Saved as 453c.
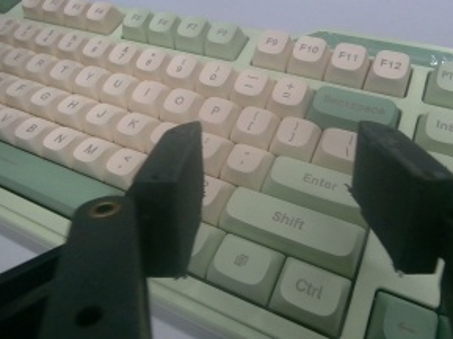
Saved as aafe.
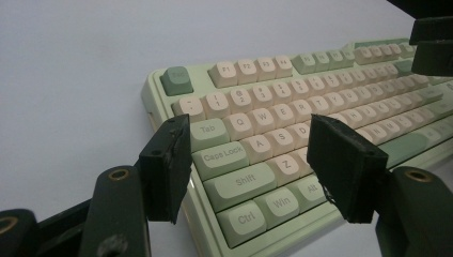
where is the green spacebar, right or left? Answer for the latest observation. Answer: Right.
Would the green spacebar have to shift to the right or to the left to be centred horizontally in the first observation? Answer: Right.
